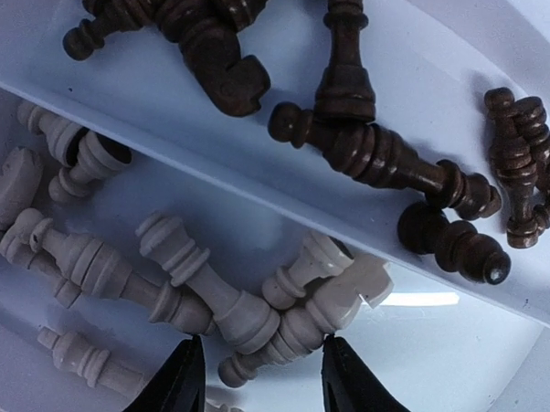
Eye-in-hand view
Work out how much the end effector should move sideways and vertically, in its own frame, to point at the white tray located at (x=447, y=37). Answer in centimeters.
Right: 6.5 cm; up: 9.6 cm
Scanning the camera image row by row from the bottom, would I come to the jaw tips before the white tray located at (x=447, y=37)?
Yes
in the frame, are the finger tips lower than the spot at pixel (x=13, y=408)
No
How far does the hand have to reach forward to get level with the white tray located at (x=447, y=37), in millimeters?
About 42 mm
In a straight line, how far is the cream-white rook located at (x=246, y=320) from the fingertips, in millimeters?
About 17 mm
